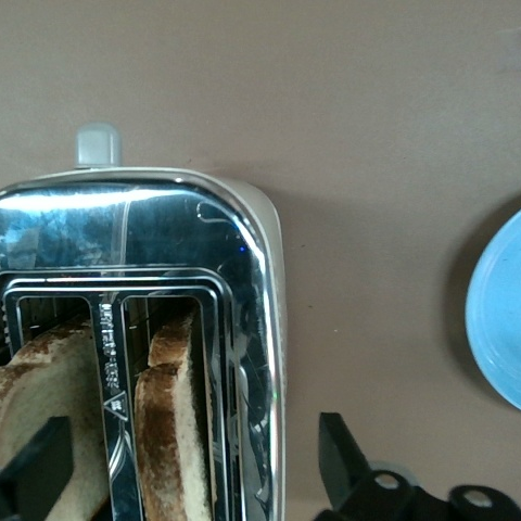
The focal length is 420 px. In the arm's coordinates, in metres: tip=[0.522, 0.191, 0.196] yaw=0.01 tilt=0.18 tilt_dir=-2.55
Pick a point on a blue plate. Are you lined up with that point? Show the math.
Blue plate: pixel (517, 312)
Going straight down, the gripper lands at: (211, 390)
Error right in the image ~ 0.214 m
Error up in the image ~ -0.011 m (as if seen from straight overhead; perspective puts the point's pixel above the landing spot)
Image right, in the arm's axes = (cos(yaw), sin(yaw)) = (cos(0.01), sin(0.01)) = (1.000, 0.010)
Image up, in the arm's axes = (-sin(yaw), cos(yaw)) = (-0.010, 1.000)
Move = error right * image right + error up * image up = 0.214 * (1.000, 0.010) + (-0.011) * (-0.010, 1.000) = (0.214, -0.009) m
Goal = tip + move = (0.522, 0.191) + (0.214, -0.009) = (0.736, 0.182) m
Length of the move = sqrt(0.214**2 + (-0.009)**2) = 0.214 m
Lined up (within 0.02 m)? 0.214 >= 0.02, so no
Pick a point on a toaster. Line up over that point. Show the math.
Toaster: pixel (118, 244)
Going straight down, the gripper lands at: (211, 390)
Error right in the image ~ -0.038 m
Error up in the image ~ 0.066 m
Image right, in the arm's axes = (cos(yaw), sin(yaw)) = (cos(0.01), sin(0.01)) = (1.000, 0.010)
Image up, in the arm's axes = (-sin(yaw), cos(yaw)) = (-0.010, 1.000)
Move = error right * image right + error up * image up = -0.038 * (1.000, 0.010) + 0.066 * (-0.010, 1.000) = (-0.039, 0.066) m
Goal = tip + move = (0.522, 0.191) + (-0.039, 0.066) = (0.483, 0.257) m
Length of the move = sqrt((-0.039)**2 + 0.066**2) = 0.077 m
Lined up before the move (within 0.02 m)? 0.077 >= 0.02, so no
